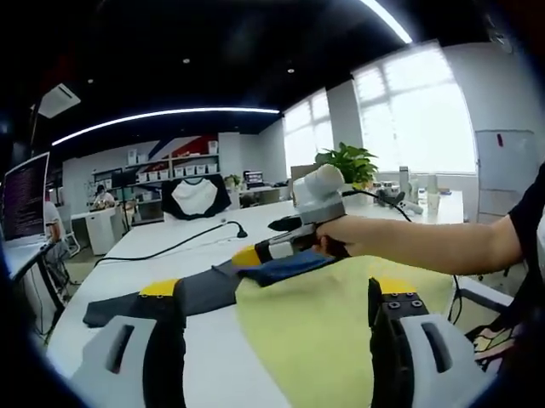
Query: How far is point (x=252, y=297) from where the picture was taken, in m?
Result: 0.261 m
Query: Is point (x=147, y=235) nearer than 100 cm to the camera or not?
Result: yes
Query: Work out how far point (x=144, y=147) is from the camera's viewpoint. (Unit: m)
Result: 4.014 m
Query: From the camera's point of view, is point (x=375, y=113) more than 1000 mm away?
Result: yes
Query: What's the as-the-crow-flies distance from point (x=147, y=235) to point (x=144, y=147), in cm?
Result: 508.2 cm
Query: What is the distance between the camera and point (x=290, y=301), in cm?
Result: 24.9 cm
